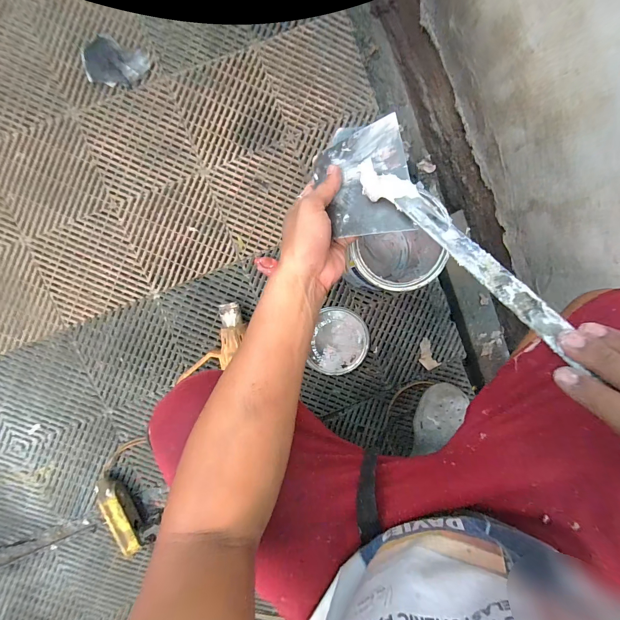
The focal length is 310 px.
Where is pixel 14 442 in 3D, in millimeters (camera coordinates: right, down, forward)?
(-647, 291, 671)

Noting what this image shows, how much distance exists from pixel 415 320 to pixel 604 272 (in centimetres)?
33.0

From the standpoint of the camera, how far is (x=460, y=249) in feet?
0.86

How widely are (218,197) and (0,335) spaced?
1.821ft

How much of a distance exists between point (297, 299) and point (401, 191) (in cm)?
14.5

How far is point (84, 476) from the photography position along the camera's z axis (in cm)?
69.1

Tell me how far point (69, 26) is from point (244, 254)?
1.823ft

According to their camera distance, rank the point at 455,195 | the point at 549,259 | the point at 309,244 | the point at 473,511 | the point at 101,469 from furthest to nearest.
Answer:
the point at 455,195 > the point at 101,469 > the point at 549,259 > the point at 473,511 > the point at 309,244

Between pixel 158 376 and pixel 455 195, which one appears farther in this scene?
pixel 455 195

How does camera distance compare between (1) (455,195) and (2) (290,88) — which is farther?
(1) (455,195)

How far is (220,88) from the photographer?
0.64 meters

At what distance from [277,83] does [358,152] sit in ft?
1.48

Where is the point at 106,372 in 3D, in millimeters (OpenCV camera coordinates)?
(-452, 139, 682)

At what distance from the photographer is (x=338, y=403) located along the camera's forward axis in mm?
719

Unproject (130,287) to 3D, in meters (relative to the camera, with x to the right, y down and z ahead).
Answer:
(-0.393, -0.049, 0.670)

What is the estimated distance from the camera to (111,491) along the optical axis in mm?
649

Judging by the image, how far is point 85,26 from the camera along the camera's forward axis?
0.61m

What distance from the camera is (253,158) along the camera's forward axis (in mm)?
661

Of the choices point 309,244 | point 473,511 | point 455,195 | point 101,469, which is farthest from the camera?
point 455,195

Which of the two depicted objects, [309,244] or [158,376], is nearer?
[309,244]

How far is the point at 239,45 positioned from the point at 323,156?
0.49 metres

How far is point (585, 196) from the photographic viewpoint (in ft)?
1.63

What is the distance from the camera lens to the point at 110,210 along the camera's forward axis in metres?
0.65
